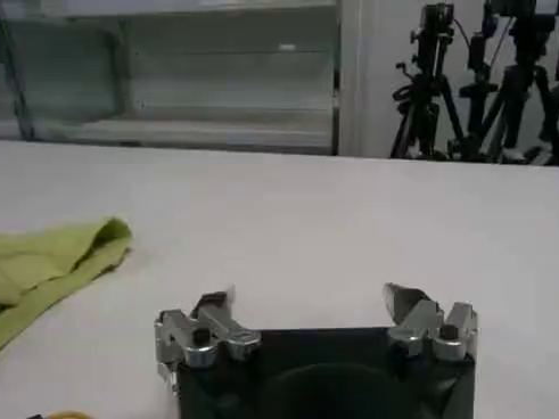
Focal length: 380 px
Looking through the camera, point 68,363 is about 23.0 centimetres away.
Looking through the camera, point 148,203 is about 47.2 centimetres away.
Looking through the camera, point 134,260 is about 34.3 centimetres away.
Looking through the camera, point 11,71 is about 114.8 centimetres away.
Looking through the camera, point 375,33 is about 135.4 centimetres away.
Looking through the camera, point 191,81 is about 149.4 centimetres away.
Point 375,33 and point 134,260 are 131.0 centimetres apart.
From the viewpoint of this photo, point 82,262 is 34.0 centimetres away.
